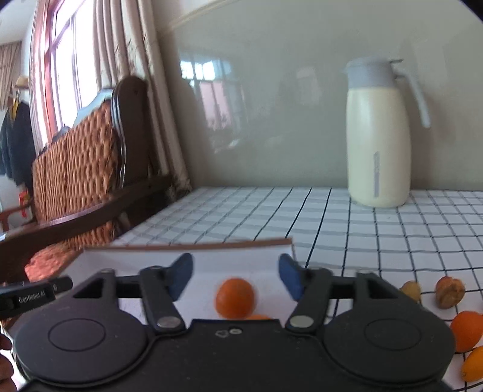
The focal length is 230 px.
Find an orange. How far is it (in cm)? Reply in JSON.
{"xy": [235, 298], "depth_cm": 18.9}
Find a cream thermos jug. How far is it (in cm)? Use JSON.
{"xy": [377, 136], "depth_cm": 31.5}
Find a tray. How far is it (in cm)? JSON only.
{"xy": [241, 256], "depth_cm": 26.2}
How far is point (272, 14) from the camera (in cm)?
41.0
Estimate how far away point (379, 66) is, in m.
0.272
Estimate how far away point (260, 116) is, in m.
0.546
